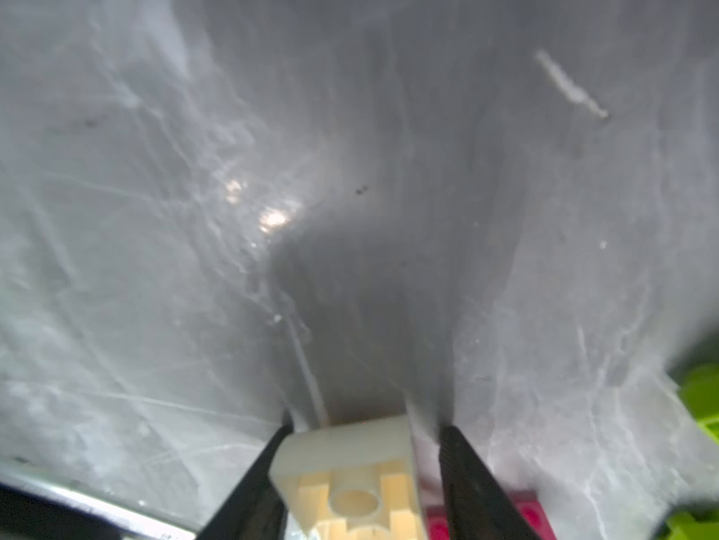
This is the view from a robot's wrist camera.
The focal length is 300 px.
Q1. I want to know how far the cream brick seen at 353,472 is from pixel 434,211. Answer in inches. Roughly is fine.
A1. 2 in

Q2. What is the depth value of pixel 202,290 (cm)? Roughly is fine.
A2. 7 cm

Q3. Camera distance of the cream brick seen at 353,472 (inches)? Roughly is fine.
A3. 3 in

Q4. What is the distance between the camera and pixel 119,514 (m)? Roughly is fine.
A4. 0.11 m

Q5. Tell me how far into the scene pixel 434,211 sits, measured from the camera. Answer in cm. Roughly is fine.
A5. 6 cm

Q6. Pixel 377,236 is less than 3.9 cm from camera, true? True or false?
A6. false

